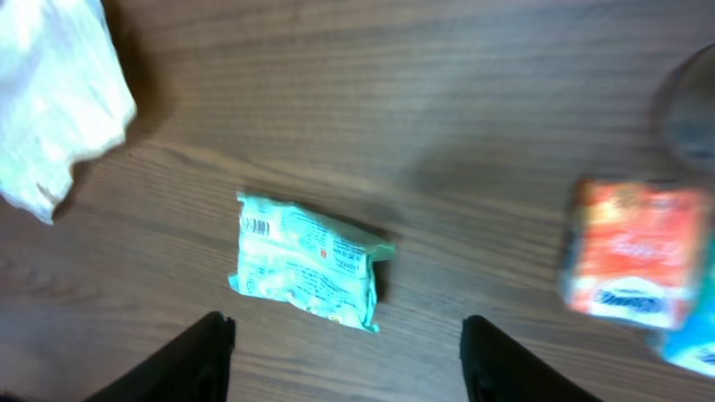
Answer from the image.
(1) L/R offset to the barcode at pixel (257, 227) from the tips?
Solution: 3 inches left to line up with the barcode at pixel (257, 227).
(2) Which way is the snack pouch at pixel (308, 255), left or right of the gripper jaws?
Solution: I'm going with left.
(3) How far must the jaws travel forward to reach the level of the barcode at pixel (257, 227)?
Solution: Looks like 6 inches.
(4) How far in the gripper's pointing direction does the snack pouch at pixel (308, 255) lie beyond the fingertips?
Solution: I'd say 5 inches.
